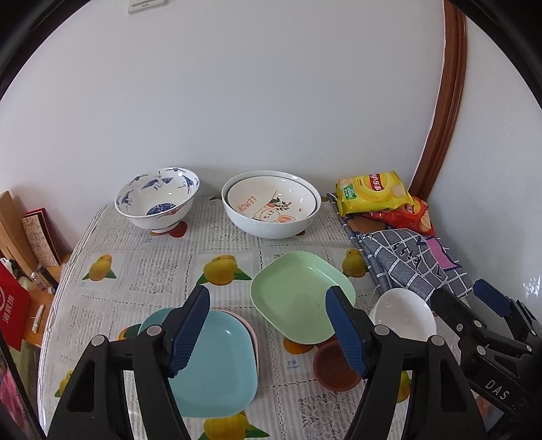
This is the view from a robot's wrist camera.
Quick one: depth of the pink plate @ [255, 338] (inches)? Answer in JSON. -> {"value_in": 9.2}
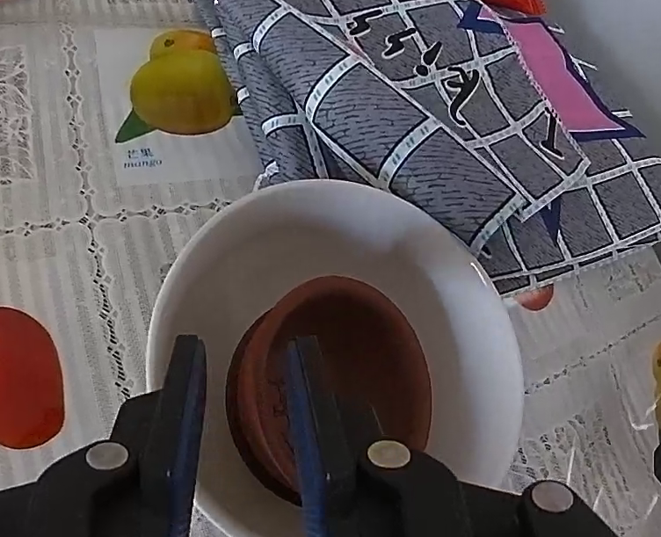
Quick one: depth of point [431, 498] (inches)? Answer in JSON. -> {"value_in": 2.9}
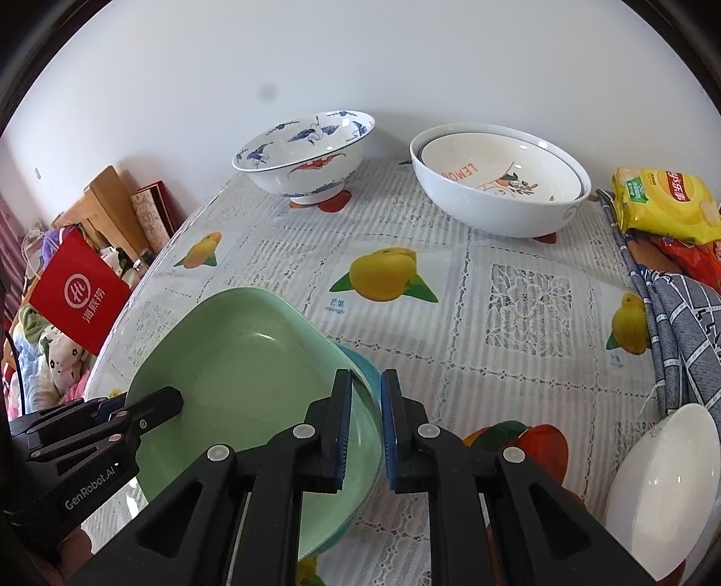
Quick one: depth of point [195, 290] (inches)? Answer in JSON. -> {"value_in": 10.7}
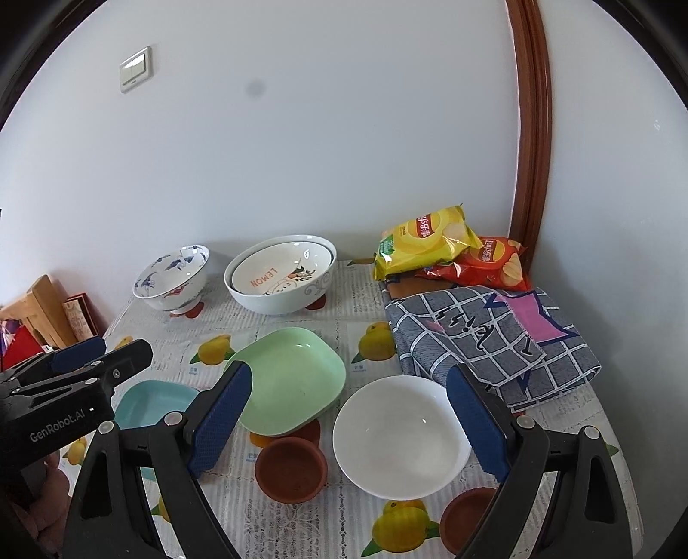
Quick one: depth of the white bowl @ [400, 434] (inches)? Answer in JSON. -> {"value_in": 9.8}
